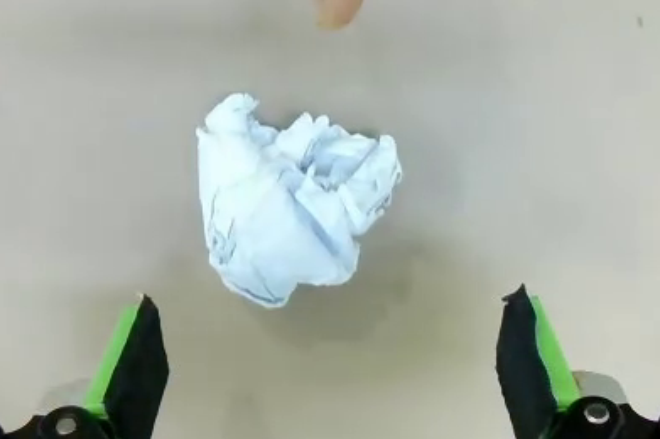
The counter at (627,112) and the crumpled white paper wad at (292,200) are 11.6 centimetres apart.
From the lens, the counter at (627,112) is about 18.3 centimetres away.
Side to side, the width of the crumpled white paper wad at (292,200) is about 4.8 centimetres.
